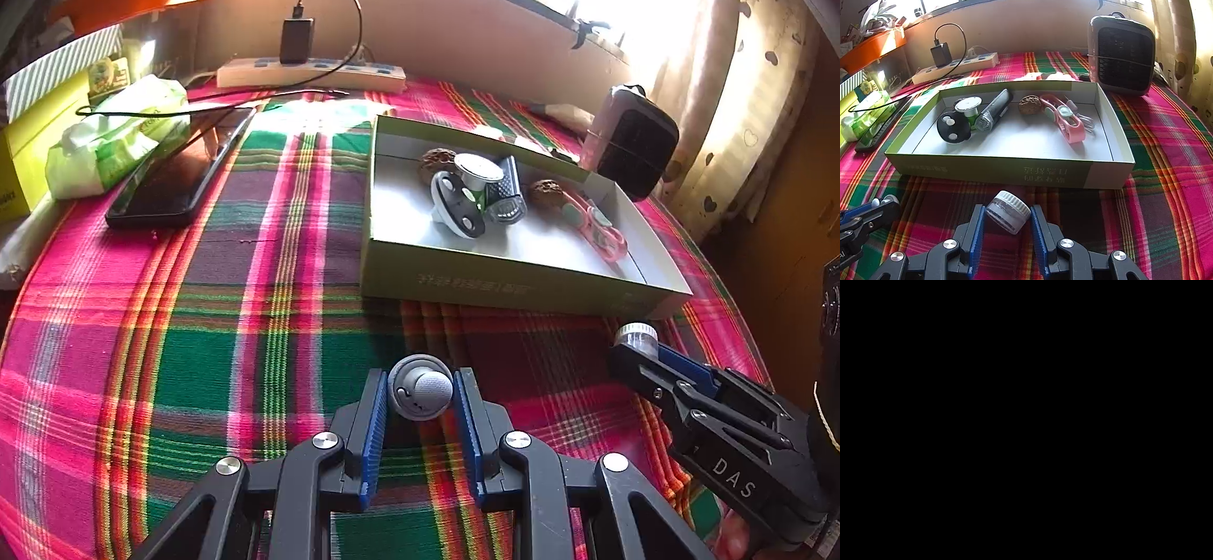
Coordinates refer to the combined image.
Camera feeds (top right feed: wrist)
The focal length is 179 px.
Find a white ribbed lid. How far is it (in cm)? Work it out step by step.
Position in the image: (1015, 202)
Edge pixels: (999, 192), (1030, 214)
Span in pixels = √((1030 - 999)² + (214 - 192)²) = 38 px
Physical span ≈ 2.5 cm
Depth = focal length × physical span / span in pixels = 179 × 2.5 / 38 = 11.8 cm
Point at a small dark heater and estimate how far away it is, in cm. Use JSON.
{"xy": [1121, 57], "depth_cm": 19.2}
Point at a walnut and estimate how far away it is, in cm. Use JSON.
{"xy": [1029, 104], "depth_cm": 20.7}
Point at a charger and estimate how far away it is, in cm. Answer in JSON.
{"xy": [941, 55], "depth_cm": 39.9}
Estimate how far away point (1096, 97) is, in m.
0.208
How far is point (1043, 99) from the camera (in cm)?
21.3
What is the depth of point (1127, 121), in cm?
19.5
